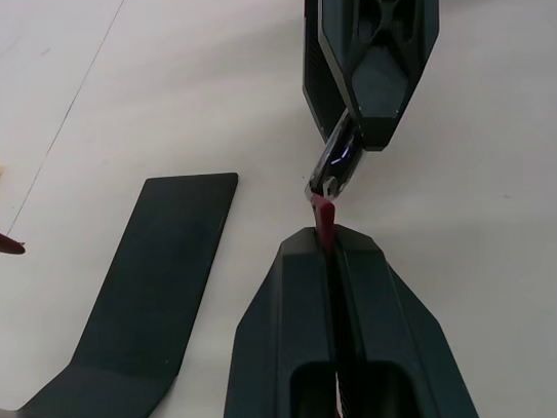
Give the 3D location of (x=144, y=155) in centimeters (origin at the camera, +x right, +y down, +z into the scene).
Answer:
(-8.3, -3.3, 25.1)

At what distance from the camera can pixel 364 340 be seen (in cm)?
6.2

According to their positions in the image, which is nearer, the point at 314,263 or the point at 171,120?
the point at 314,263

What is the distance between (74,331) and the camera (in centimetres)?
19.8

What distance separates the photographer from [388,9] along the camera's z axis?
0.089 metres

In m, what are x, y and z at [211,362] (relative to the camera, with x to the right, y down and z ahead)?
(-0.026, 0.060, 0.160)

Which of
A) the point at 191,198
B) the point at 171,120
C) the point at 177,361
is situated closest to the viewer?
the point at 177,361

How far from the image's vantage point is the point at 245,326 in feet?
0.223

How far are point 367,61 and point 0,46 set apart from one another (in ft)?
1.613

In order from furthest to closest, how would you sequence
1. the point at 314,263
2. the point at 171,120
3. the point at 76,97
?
the point at 76,97 → the point at 171,120 → the point at 314,263

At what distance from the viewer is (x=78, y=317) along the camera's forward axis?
202mm

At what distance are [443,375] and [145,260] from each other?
0.166m

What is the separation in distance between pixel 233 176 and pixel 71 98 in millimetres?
195

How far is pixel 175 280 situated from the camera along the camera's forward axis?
185 millimetres

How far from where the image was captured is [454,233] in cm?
14.6

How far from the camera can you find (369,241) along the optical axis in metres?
0.083

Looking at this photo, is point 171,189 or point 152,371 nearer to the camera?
point 152,371

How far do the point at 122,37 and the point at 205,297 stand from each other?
0.277 m

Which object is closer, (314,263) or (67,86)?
(314,263)

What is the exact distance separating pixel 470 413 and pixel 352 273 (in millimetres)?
27

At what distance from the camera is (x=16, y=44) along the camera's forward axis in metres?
0.422

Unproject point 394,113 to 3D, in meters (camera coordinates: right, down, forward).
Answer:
(0.027, -0.022, 0.092)

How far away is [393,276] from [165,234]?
15.0 centimetres
